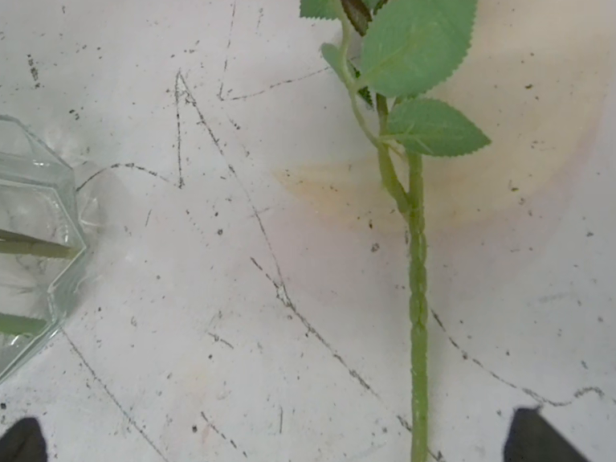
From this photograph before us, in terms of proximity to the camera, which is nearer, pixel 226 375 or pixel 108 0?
pixel 226 375

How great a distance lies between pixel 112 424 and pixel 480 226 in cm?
15.3

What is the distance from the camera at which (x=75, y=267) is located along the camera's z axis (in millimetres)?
222

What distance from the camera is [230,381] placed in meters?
0.207

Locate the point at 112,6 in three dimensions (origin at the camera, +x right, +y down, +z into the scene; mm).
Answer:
(-97, -103, 246)

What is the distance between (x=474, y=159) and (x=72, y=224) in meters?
0.161

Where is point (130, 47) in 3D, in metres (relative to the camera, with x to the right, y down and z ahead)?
(-0.084, -0.082, 0.240)

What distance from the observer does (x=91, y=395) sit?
21.6 centimetres

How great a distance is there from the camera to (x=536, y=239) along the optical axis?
0.196 m

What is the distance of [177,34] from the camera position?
23.7cm

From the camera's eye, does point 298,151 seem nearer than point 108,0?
Yes

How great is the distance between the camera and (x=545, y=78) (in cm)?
20.4

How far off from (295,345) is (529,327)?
8.0 centimetres

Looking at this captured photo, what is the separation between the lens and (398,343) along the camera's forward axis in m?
0.199

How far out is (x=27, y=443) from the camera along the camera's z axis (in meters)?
0.092

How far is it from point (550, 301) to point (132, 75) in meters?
0.189

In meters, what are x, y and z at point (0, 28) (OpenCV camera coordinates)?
(-0.160, -0.098, 0.256)

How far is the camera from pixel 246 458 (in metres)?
0.202

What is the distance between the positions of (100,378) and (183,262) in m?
0.052

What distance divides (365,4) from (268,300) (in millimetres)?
107

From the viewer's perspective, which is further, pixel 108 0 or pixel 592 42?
pixel 108 0

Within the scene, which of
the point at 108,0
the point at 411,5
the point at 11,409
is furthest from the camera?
the point at 108,0

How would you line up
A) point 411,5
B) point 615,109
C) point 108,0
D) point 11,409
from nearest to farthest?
point 411,5 → point 615,109 → point 11,409 → point 108,0
